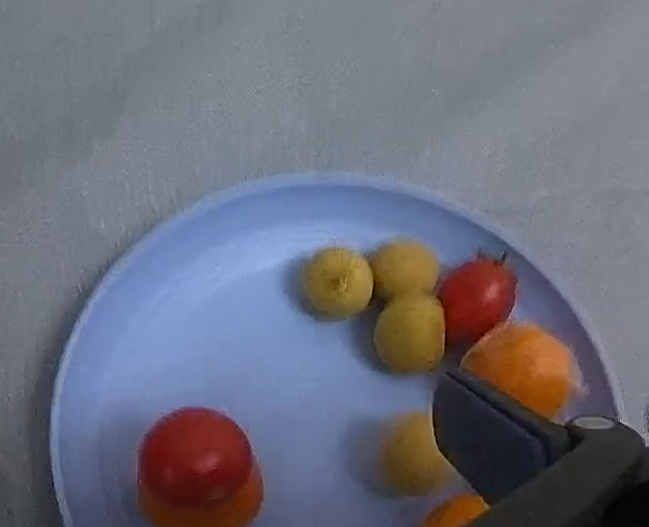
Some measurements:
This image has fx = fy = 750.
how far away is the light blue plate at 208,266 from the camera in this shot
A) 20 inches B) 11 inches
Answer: B)
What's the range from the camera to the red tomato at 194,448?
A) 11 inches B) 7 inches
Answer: B)
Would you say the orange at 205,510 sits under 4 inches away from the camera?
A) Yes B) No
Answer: B)
